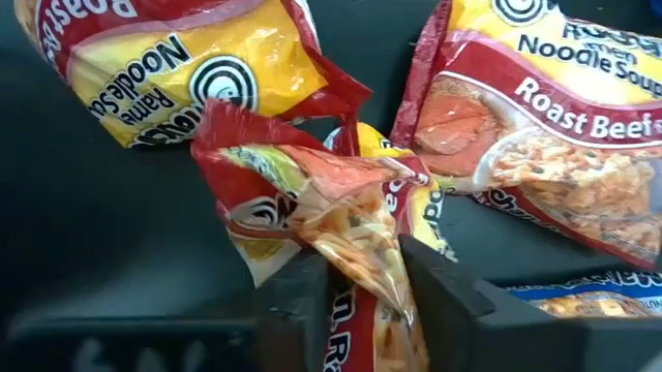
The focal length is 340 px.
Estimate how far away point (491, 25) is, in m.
0.141
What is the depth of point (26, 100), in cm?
15.5
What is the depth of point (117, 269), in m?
0.158
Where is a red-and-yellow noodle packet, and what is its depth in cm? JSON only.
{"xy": [530, 119], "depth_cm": 13.9}
